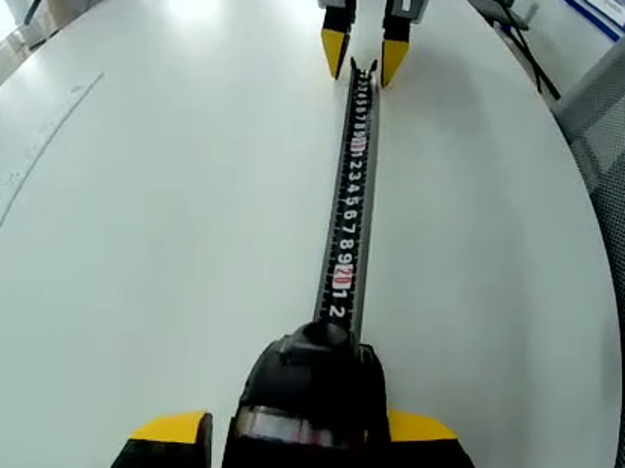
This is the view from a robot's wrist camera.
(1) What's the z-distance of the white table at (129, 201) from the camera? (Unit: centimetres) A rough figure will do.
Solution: It's about 22 cm away.
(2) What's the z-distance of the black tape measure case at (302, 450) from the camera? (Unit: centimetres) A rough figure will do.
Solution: It's about 6 cm away.
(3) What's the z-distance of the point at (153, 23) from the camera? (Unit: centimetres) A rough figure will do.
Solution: It's about 46 cm away.
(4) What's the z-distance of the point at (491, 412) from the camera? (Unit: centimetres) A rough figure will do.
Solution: It's about 14 cm away.
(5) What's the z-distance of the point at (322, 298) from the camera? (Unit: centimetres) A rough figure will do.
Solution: It's about 17 cm away.
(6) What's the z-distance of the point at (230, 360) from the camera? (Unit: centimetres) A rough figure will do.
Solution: It's about 16 cm away.
